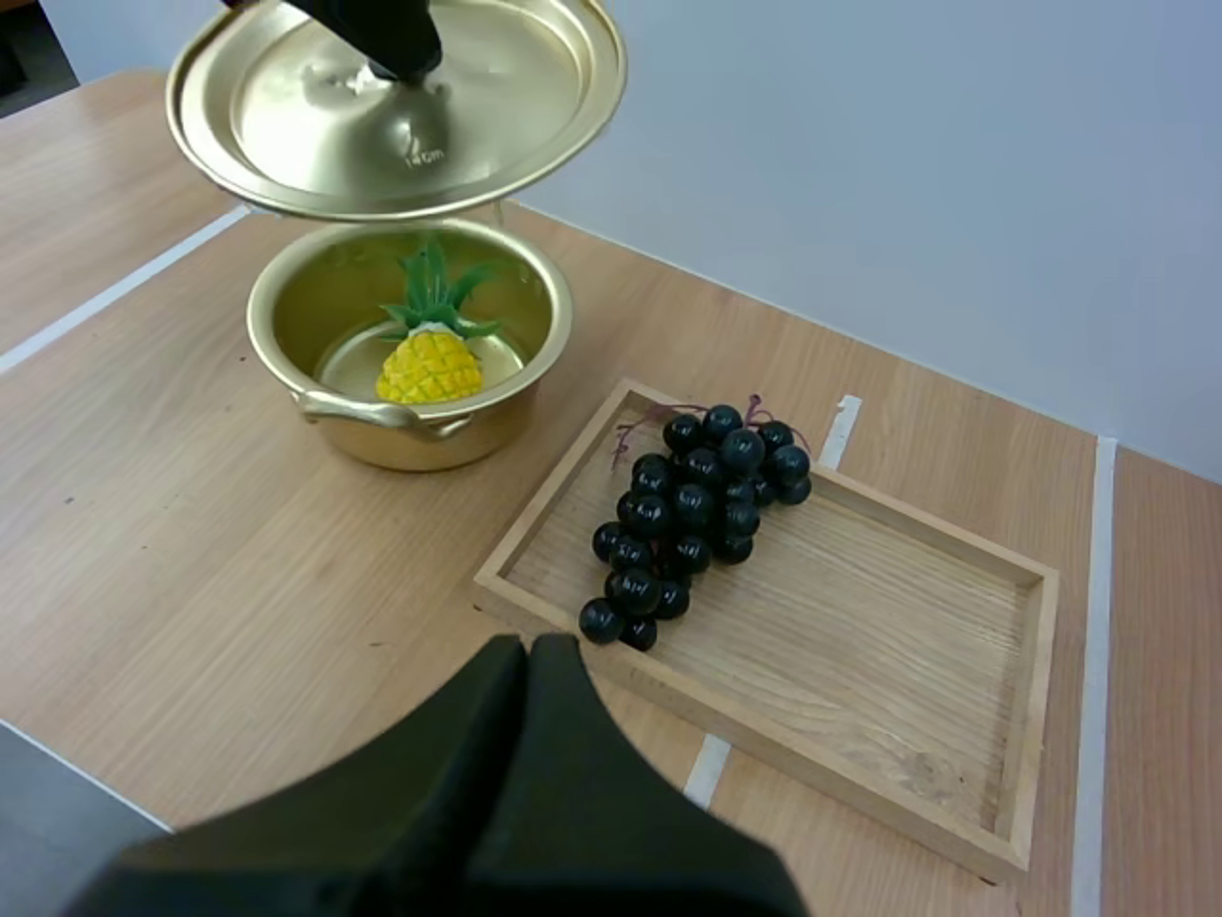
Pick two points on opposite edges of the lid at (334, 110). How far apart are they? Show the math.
True size ≈ 15.9 cm
Endpoints: (168, 110), (613, 110)
Apparent size = 613 − 168 = 445 px
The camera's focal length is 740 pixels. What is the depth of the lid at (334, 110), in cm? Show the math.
Depth = focal length × true size / apparent size = 740 × 15.9 / 445 = 26.4 cm
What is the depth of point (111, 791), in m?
0.293
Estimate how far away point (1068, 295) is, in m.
0.438
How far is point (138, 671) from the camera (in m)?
0.323
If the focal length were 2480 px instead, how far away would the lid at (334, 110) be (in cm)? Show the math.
Depth = focal length × true size / apparent size = 2480 × 15.9 / 445 = 88.6 cm
